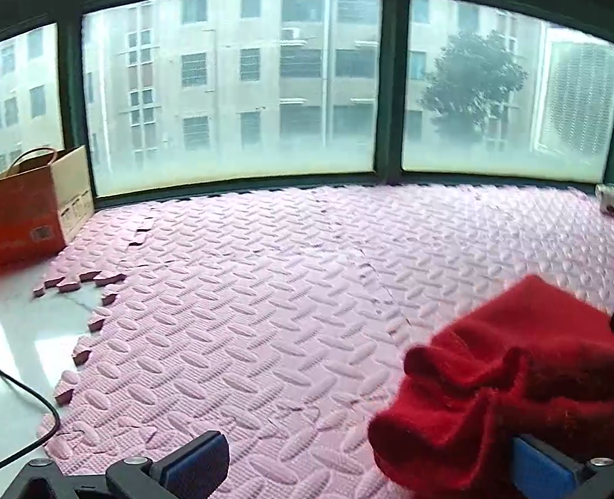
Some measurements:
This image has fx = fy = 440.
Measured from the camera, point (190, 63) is 76.1 centimeters away.
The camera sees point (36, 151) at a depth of 72.7 centimeters.
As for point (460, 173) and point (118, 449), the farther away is point (460, 173).
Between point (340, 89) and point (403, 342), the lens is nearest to point (403, 342).
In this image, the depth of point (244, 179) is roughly 85.3 centimeters.
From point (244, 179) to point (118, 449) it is 66.1 centimeters.
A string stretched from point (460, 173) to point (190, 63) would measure 59.5 centimeters.
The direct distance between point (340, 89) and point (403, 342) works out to 60.9 centimeters.
